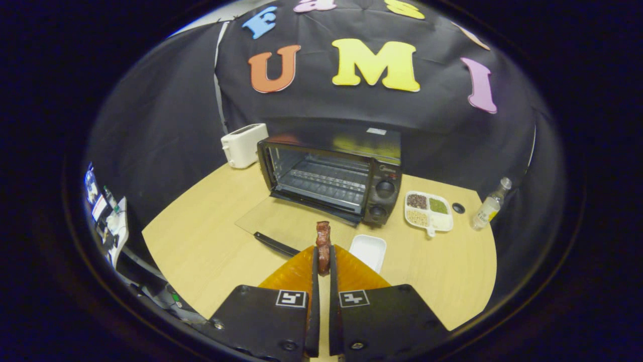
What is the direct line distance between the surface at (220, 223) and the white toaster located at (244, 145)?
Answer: 37 cm
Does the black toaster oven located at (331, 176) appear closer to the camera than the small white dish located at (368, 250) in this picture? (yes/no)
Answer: no
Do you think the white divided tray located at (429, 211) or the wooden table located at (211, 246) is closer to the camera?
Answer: the wooden table
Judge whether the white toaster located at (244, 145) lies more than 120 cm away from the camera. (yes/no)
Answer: no
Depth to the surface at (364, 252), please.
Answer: 29 cm
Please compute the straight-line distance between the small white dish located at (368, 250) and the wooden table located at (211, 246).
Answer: 38 cm
